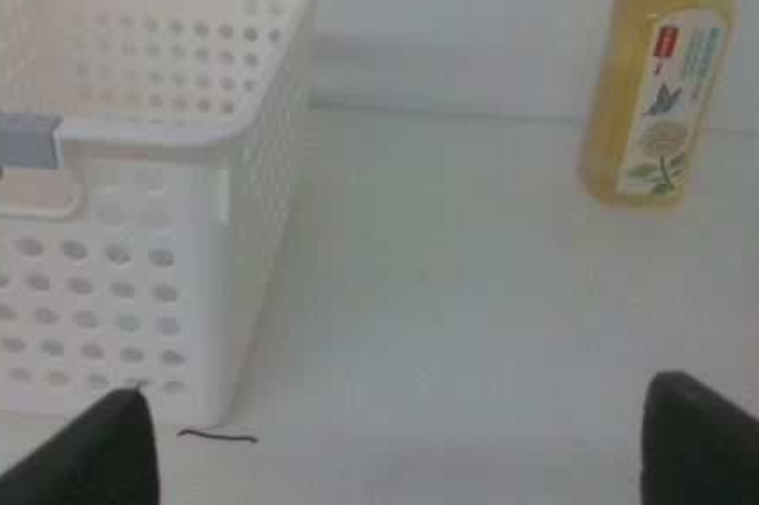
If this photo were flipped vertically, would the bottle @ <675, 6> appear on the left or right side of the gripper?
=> Right.
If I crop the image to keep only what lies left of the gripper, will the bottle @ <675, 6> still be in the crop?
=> No.
